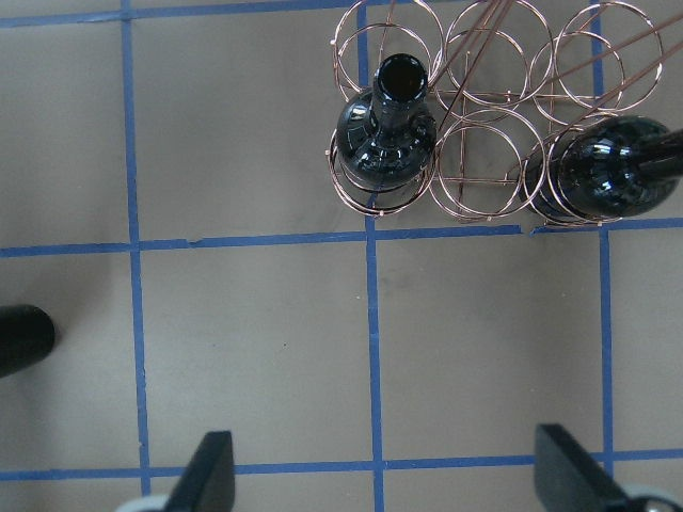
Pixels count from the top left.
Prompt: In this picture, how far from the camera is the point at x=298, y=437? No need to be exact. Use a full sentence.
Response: The range from the camera to the point at x=298, y=437 is 51 centimetres.

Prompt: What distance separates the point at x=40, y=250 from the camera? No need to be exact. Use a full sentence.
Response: Looking through the camera, the point at x=40, y=250 is about 51 centimetres away.

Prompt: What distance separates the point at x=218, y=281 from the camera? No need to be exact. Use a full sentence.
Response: The point at x=218, y=281 lies at roughly 51 centimetres from the camera.

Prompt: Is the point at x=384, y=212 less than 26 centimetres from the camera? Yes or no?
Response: No

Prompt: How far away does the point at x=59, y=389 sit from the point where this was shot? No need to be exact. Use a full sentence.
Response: From the lens, the point at x=59, y=389 is about 52 centimetres away.

